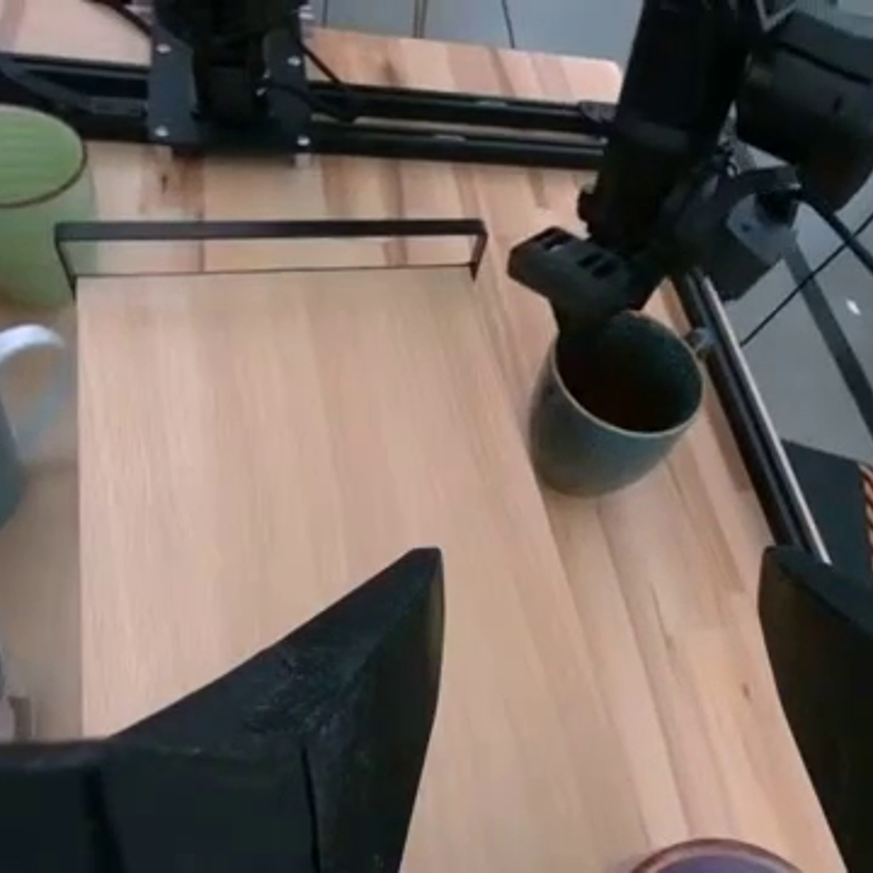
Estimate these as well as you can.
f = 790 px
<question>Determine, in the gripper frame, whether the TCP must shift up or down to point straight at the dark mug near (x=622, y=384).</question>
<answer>Go down.</answer>
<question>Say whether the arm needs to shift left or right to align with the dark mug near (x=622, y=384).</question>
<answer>It's right for the dark mug near (x=622, y=384).</answer>
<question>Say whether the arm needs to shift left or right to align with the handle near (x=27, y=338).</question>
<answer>It's left for the handle near (x=27, y=338).</answer>
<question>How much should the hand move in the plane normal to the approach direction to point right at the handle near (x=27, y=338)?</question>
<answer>You'd move 0.273 m to the left and 0.035 m down.</answer>
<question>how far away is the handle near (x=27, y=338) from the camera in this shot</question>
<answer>The handle near (x=27, y=338) sits about 0.400 m away.</answer>
